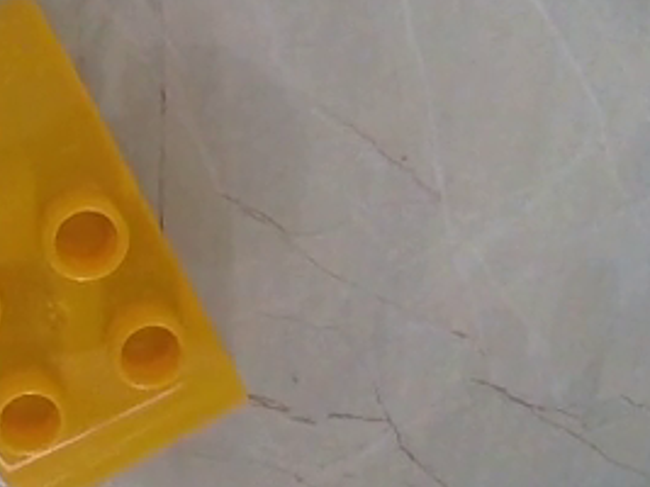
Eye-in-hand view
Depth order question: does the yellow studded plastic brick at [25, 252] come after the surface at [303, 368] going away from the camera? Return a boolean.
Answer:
False
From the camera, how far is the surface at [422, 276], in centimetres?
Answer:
14.7 centimetres.
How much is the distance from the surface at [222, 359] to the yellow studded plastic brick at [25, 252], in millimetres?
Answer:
28 millimetres.
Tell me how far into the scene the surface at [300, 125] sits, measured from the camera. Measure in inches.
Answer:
5.2 inches.
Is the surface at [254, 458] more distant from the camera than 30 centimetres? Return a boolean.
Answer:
False
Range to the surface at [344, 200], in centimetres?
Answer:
13.7 centimetres.
